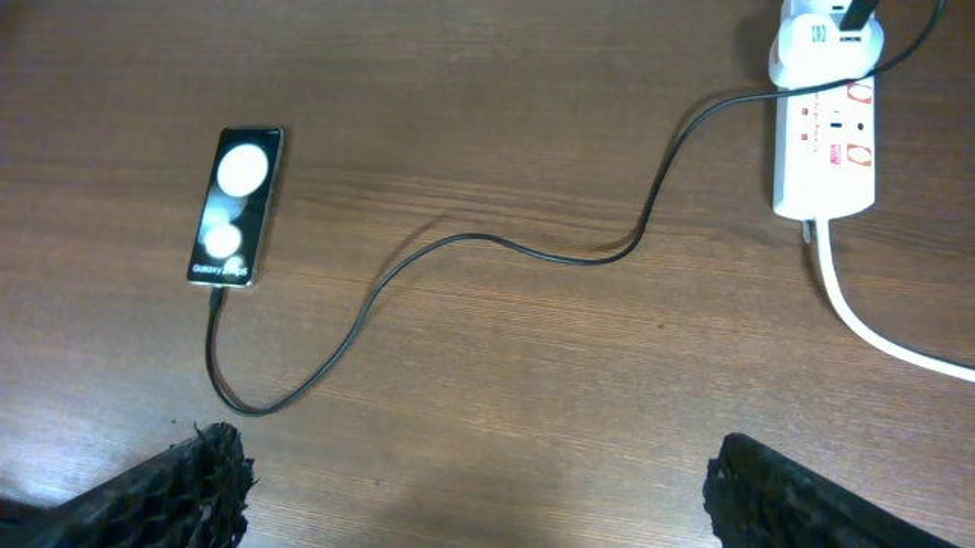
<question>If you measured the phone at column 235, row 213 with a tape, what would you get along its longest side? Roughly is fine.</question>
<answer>165 mm</answer>
